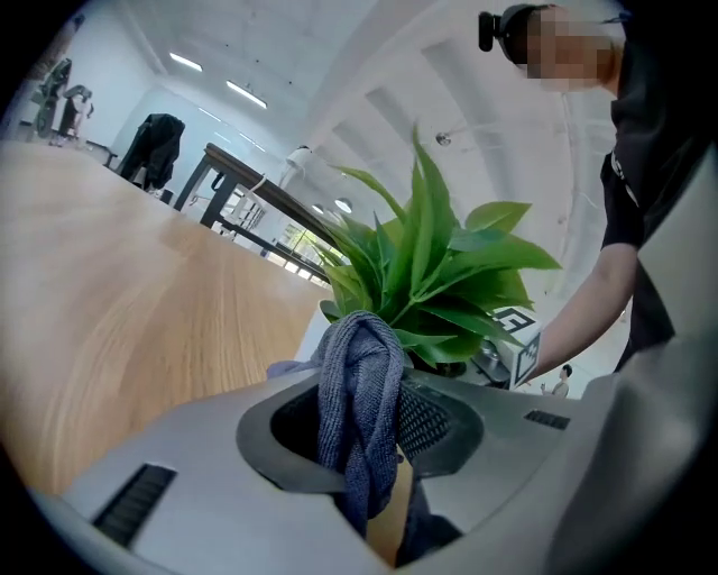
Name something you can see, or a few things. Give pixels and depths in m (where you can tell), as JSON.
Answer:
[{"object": "leaves", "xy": [432, 271]}, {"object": "blue-grey cloth", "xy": [356, 392], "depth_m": 0.085}]

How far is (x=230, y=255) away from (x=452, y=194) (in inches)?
155.97

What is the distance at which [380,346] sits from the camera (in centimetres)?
9.4

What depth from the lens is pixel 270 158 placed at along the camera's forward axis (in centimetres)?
364.1

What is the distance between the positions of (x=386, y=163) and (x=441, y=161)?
1.26m

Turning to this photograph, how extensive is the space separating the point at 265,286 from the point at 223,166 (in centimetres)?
59.5

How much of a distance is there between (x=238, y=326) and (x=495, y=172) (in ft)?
11.20

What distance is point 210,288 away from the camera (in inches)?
8.18

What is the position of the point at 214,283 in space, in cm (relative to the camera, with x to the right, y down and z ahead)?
(-23.1, -0.4, 22.6)

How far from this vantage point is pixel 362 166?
3.69 meters

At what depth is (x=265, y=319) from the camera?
0.797 feet

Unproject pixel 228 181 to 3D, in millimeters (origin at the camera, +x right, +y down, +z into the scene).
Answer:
(-526, -425, 524)

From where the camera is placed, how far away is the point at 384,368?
8.9 centimetres

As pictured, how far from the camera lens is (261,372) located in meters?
0.15

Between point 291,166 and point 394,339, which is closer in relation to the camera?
point 394,339

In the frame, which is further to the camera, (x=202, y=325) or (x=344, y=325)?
(x=202, y=325)

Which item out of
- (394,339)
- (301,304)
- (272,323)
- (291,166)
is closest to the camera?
(394,339)

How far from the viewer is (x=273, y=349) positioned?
7.66 inches
